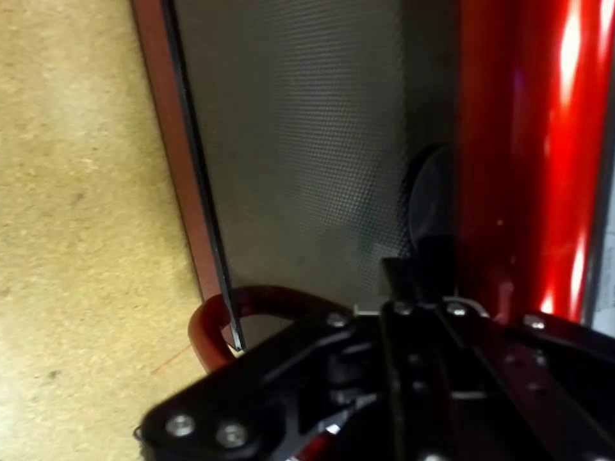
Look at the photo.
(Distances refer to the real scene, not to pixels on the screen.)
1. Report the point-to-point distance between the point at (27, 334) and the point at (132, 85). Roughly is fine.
approximately 0.18 m
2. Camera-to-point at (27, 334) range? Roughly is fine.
approximately 0.32 m
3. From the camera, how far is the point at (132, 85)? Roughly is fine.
approximately 0.32 m
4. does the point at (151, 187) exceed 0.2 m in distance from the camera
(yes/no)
yes
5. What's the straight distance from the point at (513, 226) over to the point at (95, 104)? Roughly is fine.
approximately 0.28 m
